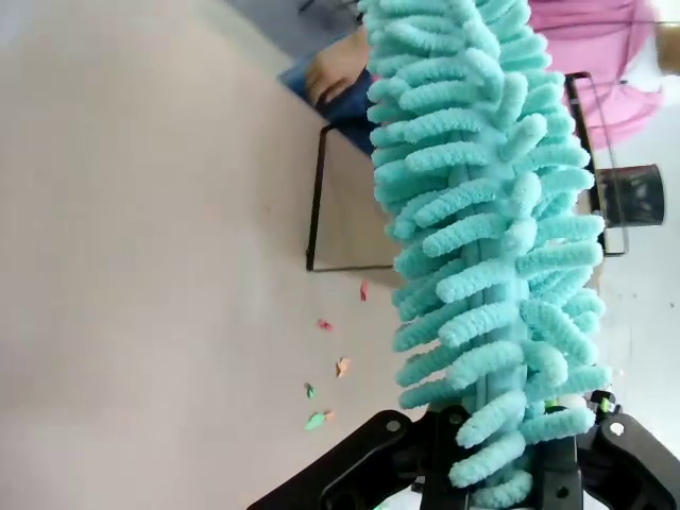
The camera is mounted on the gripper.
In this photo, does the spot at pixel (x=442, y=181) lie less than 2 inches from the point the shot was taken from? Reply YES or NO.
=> NO
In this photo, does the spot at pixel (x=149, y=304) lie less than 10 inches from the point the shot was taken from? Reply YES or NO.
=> NO
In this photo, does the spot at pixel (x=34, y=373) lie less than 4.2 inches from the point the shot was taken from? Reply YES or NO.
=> NO
